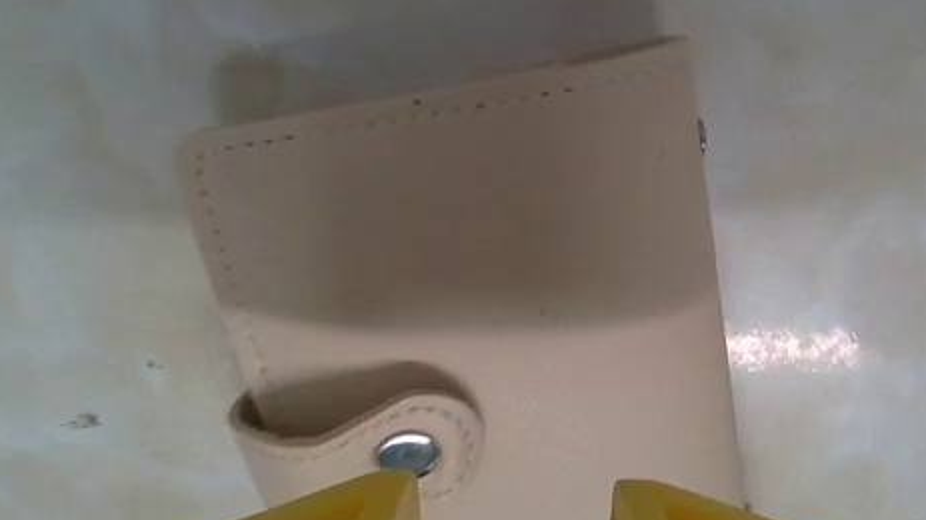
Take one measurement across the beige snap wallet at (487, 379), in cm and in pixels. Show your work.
Actual size ≈ 7.8 cm
Endpoints: (234, 429), (721, 333)
Size in pixels = √((721 - 234)² + (429 - 333)²) = 496 px
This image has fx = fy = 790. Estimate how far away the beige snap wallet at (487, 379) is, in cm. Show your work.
Depth = focal length · actual size / size in pixels = 790 · 7.8 / 496 = 12.4 cm
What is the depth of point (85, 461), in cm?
14.5
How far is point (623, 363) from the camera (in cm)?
12.3
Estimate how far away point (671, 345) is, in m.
0.124
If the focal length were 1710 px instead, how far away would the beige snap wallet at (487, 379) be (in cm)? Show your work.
Depth = focal length · actual size / size in pixels = 1710 · 7.8 / 496 = 26.9 cm
